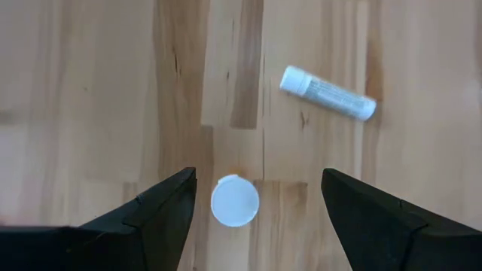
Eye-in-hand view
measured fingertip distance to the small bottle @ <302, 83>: 10 cm
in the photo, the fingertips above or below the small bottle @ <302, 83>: below
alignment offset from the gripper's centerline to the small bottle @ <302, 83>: 3 cm to the right, 3 cm up
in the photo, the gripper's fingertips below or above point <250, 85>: below
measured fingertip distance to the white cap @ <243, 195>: 3 cm
